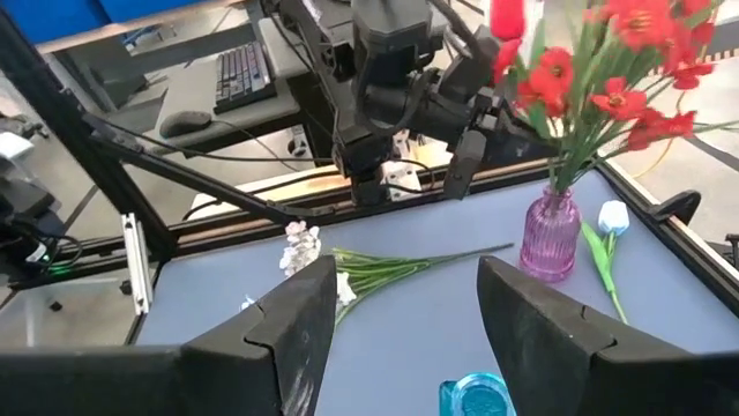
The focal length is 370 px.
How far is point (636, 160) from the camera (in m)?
1.900
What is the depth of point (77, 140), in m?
0.479
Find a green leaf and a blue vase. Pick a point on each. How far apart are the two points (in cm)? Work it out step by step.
Green leaf: pixel (598, 250), depth ≈ 47.0 cm
Blue vase: pixel (473, 396), depth ≈ 27.6 cm
Offset across the image ≈ 22.8 cm
Depth offset = 47.0 - 27.6 = 19.4 cm
Total distance = √(offset across the image² + depth offset²) = √(22.8² + 19.4²) = 29.9 cm
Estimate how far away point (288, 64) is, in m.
0.836
